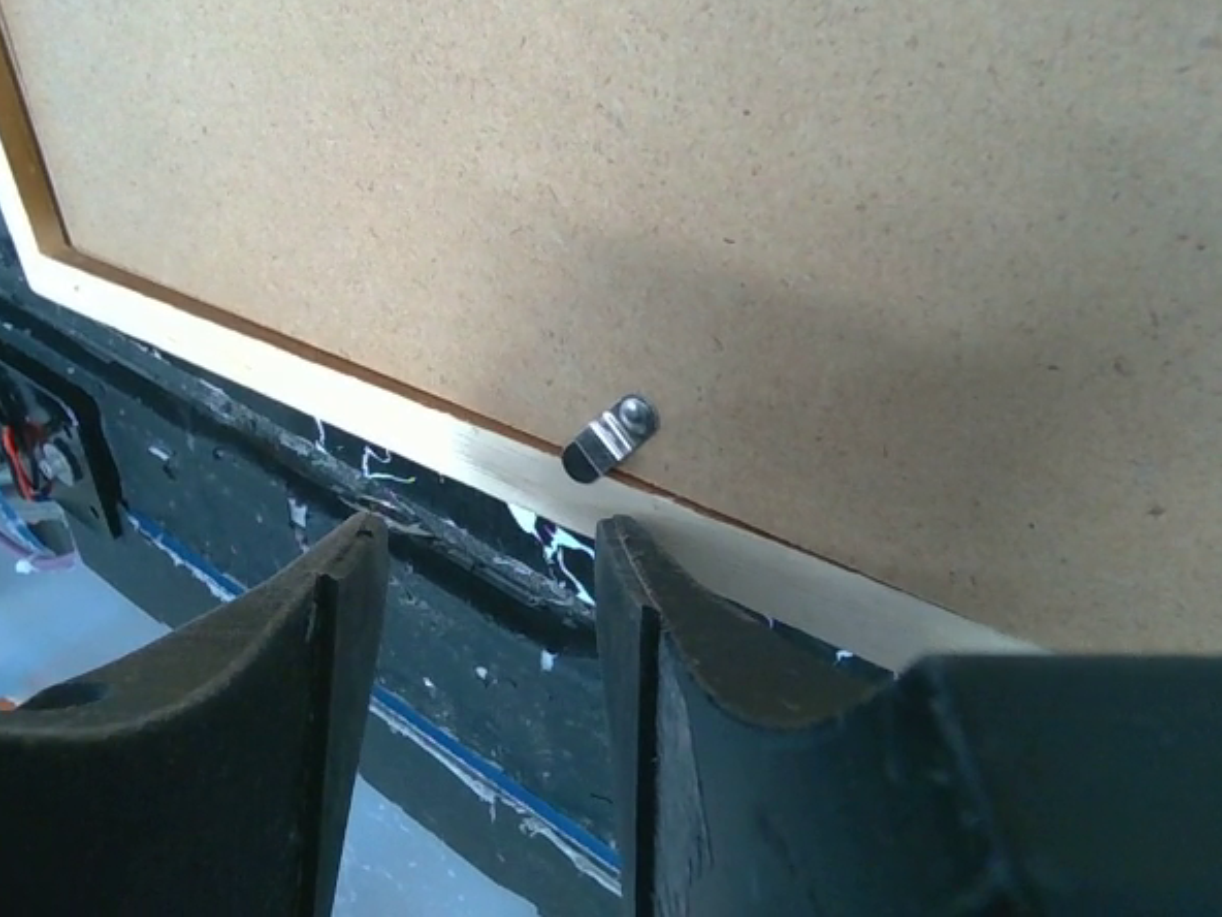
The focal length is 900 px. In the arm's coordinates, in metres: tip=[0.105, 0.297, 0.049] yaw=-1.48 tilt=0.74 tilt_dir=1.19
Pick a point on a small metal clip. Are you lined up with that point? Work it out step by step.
Small metal clip: at (624, 426)
Where the gripper would land if it went straight down: (545, 490)
Gap right in the picture ≈ 0.015 m
Gap up in the picture ≈ 0.019 m
Picture right, in the arm's axes = (cos(yaw), sin(yaw)) = (cos(-1.48), sin(-1.48)) = (0.091, -0.996)
Picture up, in the arm's axes = (-sin(yaw), cos(yaw)) = (0.996, 0.091)
Move = gap right * picture right + gap up * picture up = 0.015 * (0.091, -0.996) + 0.019 * (0.996, 0.091) = (0.020, -0.013) m
Target = tip + move = (0.105, 0.297) + (0.020, -0.013) = (0.125, 0.284) m
Length of the move = sqrt(0.020^2 + (-0.013)^2) = 0.024 m
Lined up (within 0.02 m)? 0.024 >= 0.02, so no
